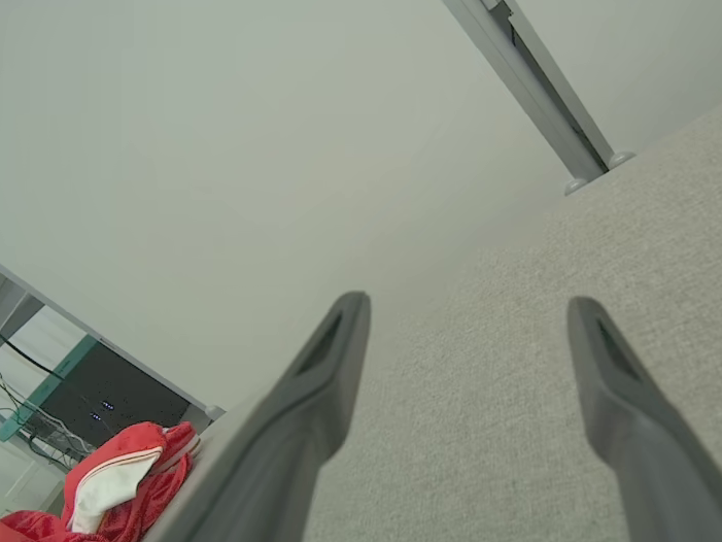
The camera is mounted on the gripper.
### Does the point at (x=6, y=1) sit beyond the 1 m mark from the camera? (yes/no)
No.

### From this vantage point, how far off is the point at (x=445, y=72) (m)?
Roughly 0.64 m.

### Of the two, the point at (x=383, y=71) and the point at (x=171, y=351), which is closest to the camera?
The point at (x=383, y=71).

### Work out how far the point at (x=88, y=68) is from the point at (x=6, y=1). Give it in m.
Roughly 0.13 m.

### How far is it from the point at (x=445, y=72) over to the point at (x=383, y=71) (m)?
Roughly 0.08 m.

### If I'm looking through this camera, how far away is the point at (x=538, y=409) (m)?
Roughly 0.23 m.

